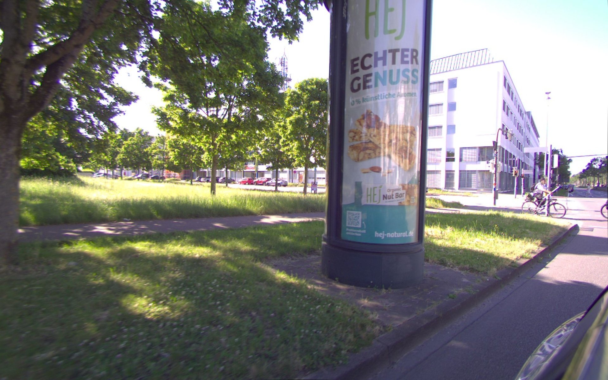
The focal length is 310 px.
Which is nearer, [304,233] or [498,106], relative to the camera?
[304,233]

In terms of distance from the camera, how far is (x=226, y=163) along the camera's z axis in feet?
129

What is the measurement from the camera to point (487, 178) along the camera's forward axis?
4787 centimetres

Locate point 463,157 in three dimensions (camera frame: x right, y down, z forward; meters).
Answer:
(25.52, -4.36, 49.12)

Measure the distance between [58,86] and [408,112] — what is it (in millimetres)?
5275

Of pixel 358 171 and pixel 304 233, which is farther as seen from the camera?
pixel 304 233

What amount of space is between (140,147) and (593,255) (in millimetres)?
59230

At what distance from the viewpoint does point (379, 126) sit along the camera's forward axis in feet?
13.6

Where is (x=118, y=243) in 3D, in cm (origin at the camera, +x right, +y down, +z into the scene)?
(-335, 102, 581)

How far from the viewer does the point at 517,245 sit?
256 inches

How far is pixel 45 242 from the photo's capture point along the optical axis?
18.8 ft

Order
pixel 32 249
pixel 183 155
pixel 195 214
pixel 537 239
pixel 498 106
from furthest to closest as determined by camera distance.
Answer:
pixel 498 106
pixel 183 155
pixel 195 214
pixel 537 239
pixel 32 249

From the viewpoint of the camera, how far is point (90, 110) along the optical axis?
1148cm

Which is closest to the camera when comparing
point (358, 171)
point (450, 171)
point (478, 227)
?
point (358, 171)

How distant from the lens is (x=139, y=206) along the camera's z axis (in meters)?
9.44

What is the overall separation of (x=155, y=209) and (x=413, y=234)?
7412mm

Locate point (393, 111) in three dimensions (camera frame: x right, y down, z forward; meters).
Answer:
(1.23, -0.95, 4.12)

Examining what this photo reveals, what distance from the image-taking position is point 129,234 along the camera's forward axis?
22.2ft

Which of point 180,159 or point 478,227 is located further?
point 180,159

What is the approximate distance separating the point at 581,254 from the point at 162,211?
10607mm

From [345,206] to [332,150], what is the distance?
0.78 meters

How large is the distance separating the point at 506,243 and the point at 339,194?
15.2ft

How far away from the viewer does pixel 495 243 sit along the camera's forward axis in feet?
21.4
